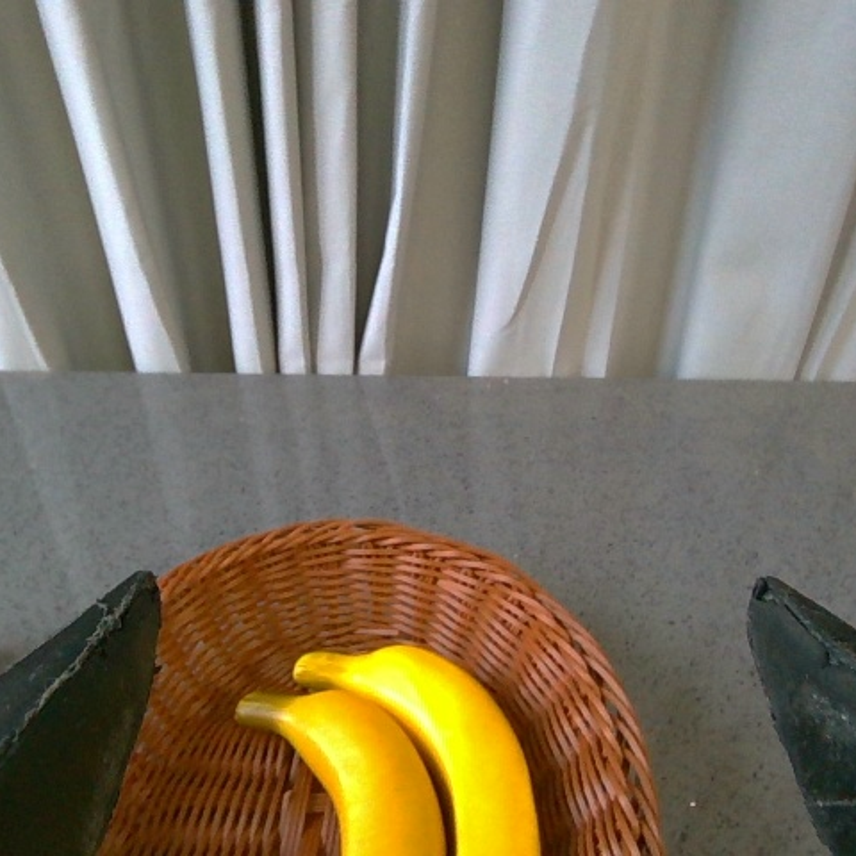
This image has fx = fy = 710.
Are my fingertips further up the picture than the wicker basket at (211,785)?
yes
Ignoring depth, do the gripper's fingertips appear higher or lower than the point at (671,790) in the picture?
higher
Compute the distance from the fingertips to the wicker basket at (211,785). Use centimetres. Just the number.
25.9
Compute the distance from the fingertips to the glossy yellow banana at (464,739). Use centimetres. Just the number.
20.3
